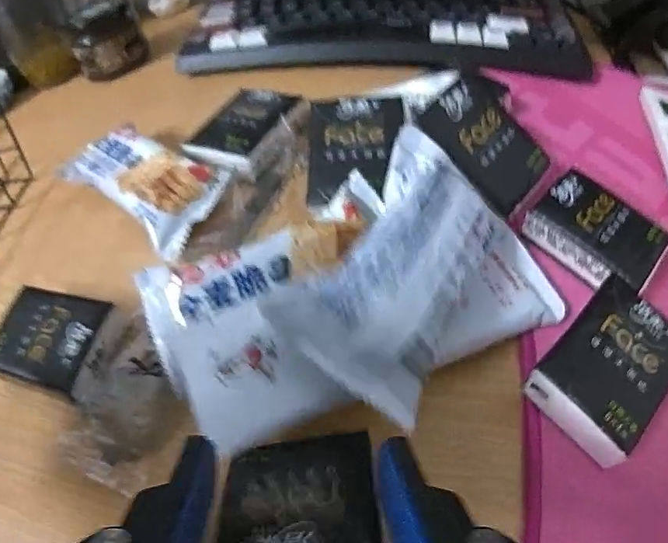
Estimate the true distance between the surface at 180,493 and the surface at 31,20. In millimetres, please.
Answer: Around 453 millimeters, point to point.
Depth estimate for the surface at 575,508, please. In millimetres, please.
Answer: Close to 142 millimeters.
Need depth of the surface at 93,6 from the camera. In millimetres, please.
Answer: About 344 millimeters from the camera.
